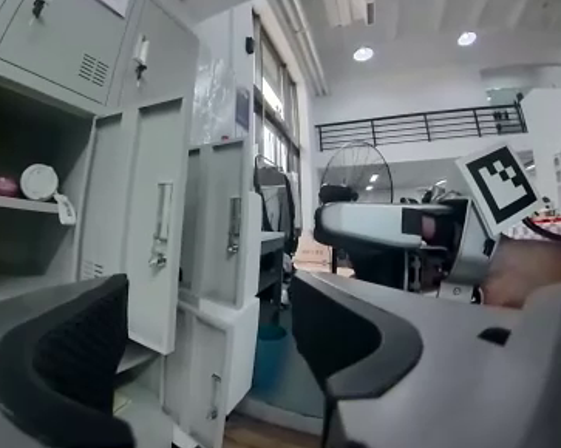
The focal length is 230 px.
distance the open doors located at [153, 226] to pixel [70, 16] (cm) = 50.4
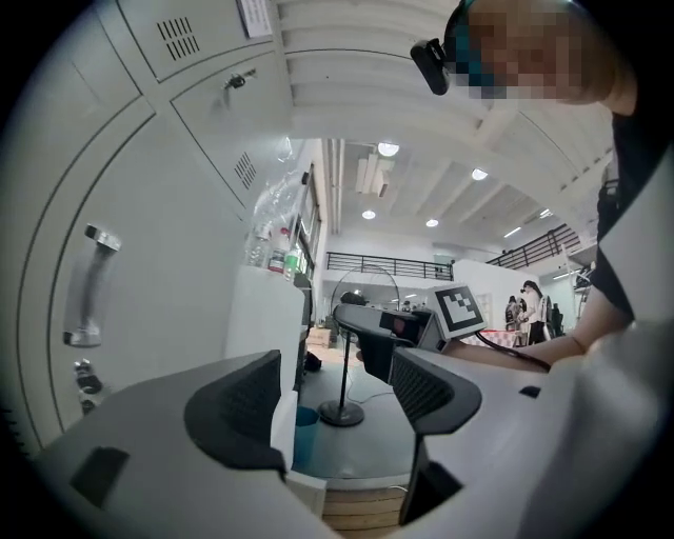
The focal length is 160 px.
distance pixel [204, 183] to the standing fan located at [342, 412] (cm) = 175.5
